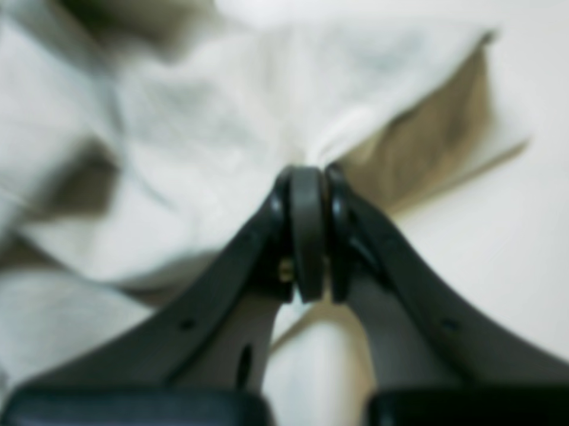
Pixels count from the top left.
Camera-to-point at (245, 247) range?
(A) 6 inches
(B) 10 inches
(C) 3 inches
(C) 3 inches
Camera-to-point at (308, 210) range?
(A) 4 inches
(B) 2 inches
(A) 4 inches
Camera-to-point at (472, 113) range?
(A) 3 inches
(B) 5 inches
(B) 5 inches
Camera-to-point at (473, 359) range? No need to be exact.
2 inches
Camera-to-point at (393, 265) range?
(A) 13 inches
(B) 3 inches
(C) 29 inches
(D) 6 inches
(B) 3 inches
